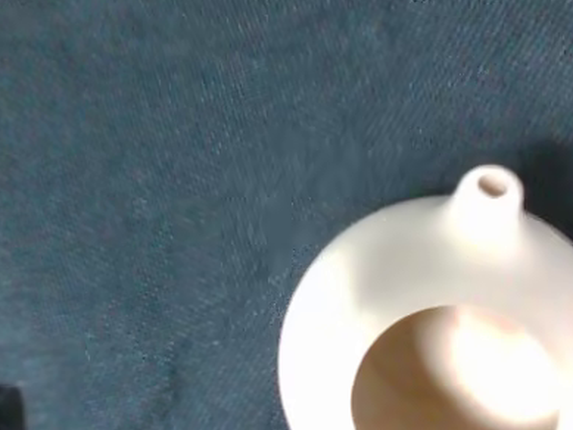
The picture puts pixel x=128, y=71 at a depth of 26.2 centimeters.
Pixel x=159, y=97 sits 26.2 centimeters from the camera.
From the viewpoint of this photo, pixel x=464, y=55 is 25.1 centimeters away.
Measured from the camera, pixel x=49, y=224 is 27.3 centimeters away.
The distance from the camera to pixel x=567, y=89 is 24.9 centimeters.
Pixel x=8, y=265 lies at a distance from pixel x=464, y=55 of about 15.1 centimeters.
